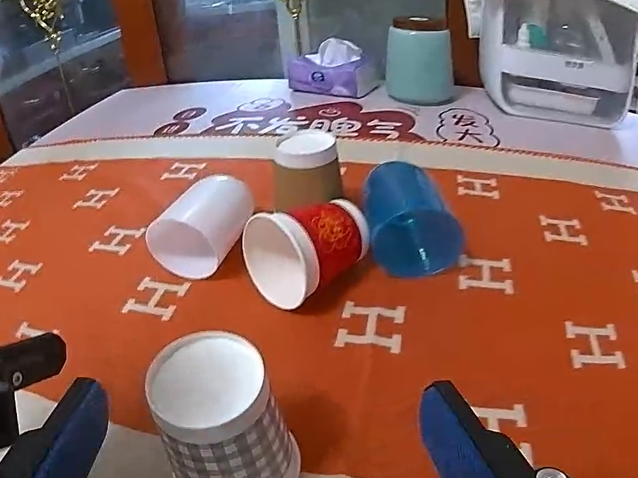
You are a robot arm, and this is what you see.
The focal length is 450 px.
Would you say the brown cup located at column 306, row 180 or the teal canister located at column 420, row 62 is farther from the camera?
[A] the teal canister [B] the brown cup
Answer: [A]
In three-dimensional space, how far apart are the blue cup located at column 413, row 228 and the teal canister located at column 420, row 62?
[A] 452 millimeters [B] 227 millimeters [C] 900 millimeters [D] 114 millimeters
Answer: [A]
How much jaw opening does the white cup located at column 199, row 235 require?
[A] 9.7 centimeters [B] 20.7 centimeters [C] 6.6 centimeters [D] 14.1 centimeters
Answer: [C]
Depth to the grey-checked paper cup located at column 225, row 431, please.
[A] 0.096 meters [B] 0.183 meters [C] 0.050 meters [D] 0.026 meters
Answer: [B]
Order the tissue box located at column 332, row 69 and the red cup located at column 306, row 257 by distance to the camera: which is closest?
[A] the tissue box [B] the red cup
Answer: [B]
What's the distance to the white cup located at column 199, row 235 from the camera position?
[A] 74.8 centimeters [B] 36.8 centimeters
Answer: [B]
